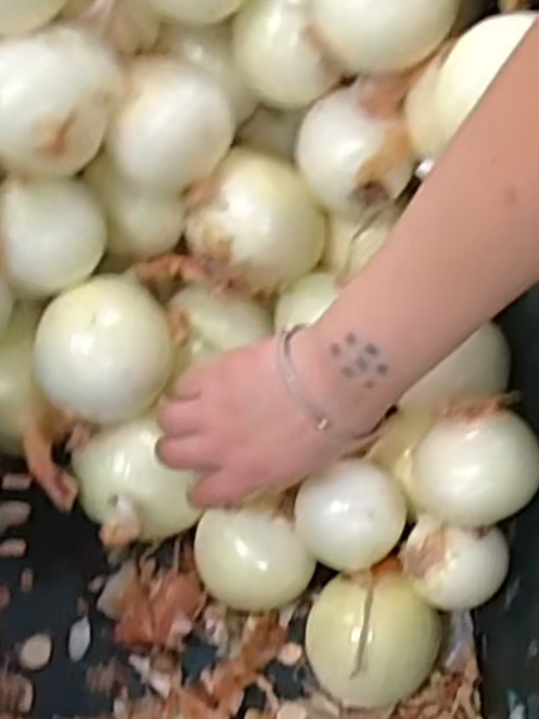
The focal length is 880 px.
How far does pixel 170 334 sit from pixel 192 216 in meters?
0.074

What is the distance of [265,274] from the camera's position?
22.30 inches

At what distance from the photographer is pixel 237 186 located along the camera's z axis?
0.559 meters

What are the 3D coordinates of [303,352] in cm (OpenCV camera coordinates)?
(1.7, -0.1, 45.5)

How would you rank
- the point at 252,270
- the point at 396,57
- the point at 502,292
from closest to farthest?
the point at 502,292 → the point at 396,57 → the point at 252,270

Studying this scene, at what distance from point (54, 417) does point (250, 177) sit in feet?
0.620

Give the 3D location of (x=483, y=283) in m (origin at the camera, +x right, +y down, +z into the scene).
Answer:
(0.090, -0.029, 0.378)

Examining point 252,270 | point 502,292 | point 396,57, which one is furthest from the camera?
point 252,270

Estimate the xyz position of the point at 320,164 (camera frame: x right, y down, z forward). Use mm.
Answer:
(31, -110, 556)

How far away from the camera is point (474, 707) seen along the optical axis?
54.4cm

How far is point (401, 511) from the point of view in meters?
0.529

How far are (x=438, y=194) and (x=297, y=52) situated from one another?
0.184 metres

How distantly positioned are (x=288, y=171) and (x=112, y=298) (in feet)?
0.428

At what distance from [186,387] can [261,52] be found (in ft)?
0.627

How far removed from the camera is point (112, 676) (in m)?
0.578

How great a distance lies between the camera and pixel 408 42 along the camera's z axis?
1.655 feet

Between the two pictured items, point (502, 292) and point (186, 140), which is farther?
point (186, 140)

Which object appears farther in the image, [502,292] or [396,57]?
[396,57]

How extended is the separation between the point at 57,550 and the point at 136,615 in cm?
7.9

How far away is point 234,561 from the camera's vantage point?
567 mm

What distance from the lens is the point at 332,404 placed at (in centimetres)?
44.0

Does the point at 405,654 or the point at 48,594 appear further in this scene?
the point at 48,594

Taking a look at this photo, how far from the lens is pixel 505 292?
1.250 feet
